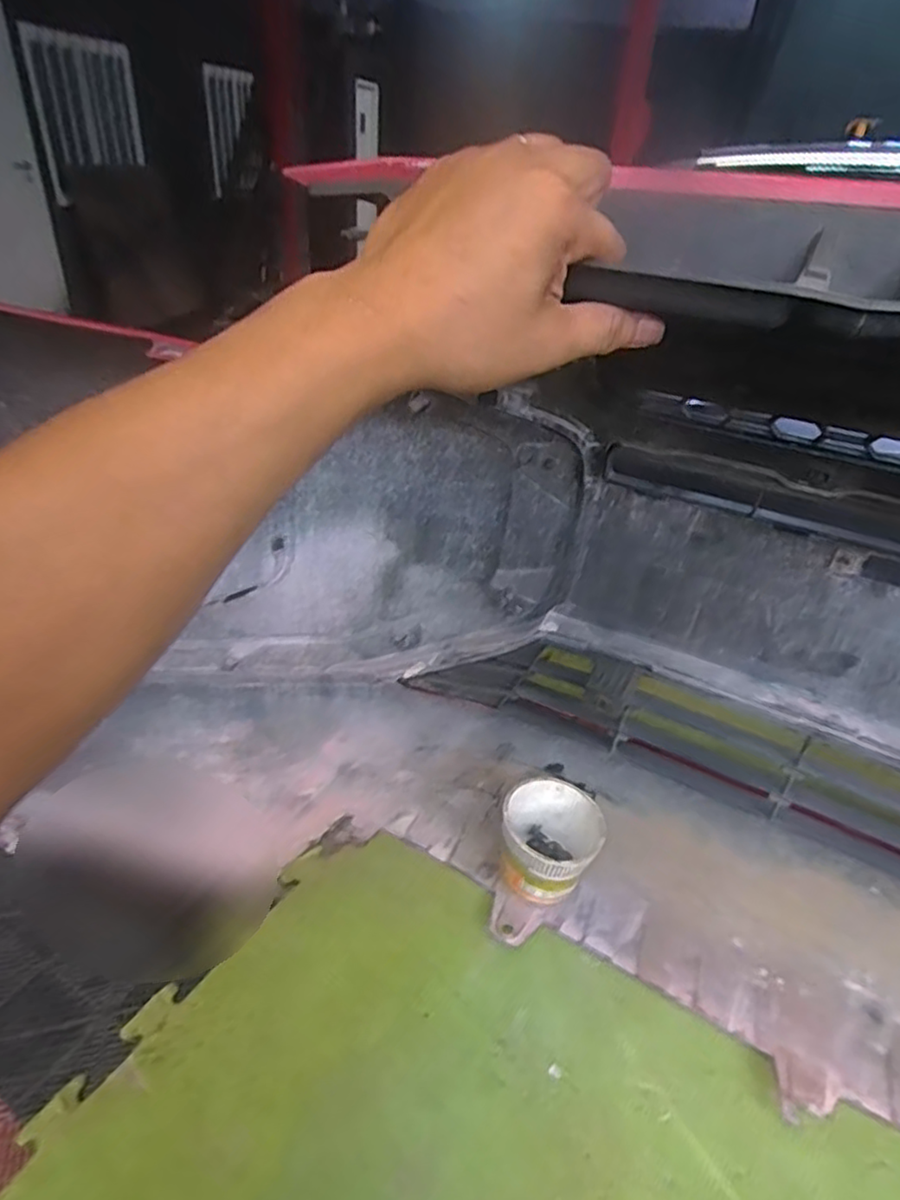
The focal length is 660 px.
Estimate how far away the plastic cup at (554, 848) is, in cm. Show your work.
Endpoints: (550, 776), (550, 905)
Physical size: about 12.1 cm
Size in the image = 905 - 776 = 129 px
Depth = focal length * physical size / size in the image = 660 * 12.1 / 129 = 61.9 cm
